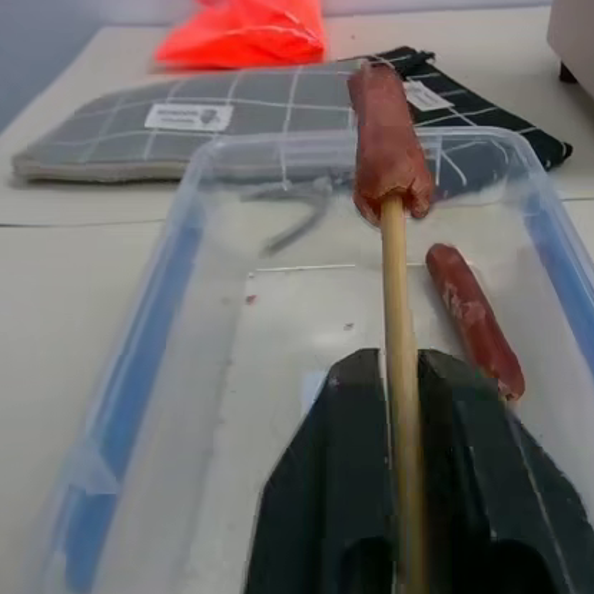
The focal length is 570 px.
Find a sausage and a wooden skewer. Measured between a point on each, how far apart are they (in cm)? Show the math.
Sausage: pixel (490, 352), depth ≈ 20.2 cm
Wooden skewer: pixel (412, 578), depth ≈ 7.0 cm
Offset in the image plane ≈ 4.6 cm
Depth offset = 20.2 - 7.0 = 13.2 cm
Total distance = √(offset in the image plane² + depth offset²) = √(4.6² + 13.2²) = 14.0 cm
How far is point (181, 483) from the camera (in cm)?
18.4
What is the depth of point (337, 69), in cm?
38.8
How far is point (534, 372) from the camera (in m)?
0.211
